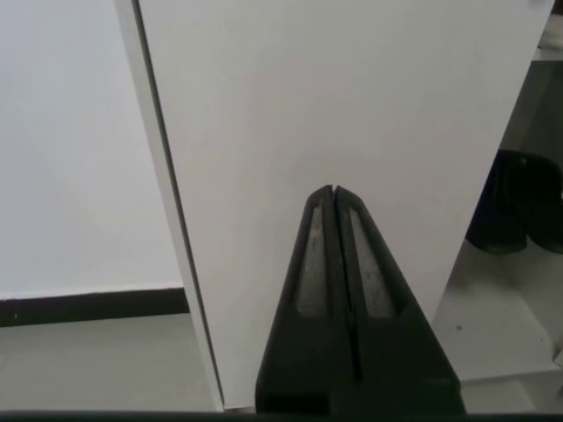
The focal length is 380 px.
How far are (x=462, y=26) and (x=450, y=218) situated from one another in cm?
14.6

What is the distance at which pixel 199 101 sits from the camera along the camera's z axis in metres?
0.214

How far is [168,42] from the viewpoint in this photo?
0.193 m

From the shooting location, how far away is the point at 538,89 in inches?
20.67

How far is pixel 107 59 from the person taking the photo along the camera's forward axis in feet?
1.497

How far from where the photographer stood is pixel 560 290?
1.669 feet

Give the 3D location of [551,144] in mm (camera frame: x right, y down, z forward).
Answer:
(381, -93, 516)

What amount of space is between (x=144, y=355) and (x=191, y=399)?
119mm

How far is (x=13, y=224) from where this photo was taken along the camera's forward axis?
592 mm

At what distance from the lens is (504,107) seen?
0.785 feet

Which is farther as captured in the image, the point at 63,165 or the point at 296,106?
the point at 63,165

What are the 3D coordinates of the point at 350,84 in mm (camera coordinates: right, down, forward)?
(40, -72, 219)

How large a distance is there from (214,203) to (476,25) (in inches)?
7.41

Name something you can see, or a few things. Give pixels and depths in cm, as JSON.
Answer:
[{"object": "black slippers", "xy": [526, 211], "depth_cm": 42.6}]

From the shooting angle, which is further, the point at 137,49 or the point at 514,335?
the point at 514,335

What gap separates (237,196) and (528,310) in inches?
21.61

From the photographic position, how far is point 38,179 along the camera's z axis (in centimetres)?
54.9

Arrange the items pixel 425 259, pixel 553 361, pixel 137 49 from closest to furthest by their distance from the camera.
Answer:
pixel 137 49 → pixel 425 259 → pixel 553 361
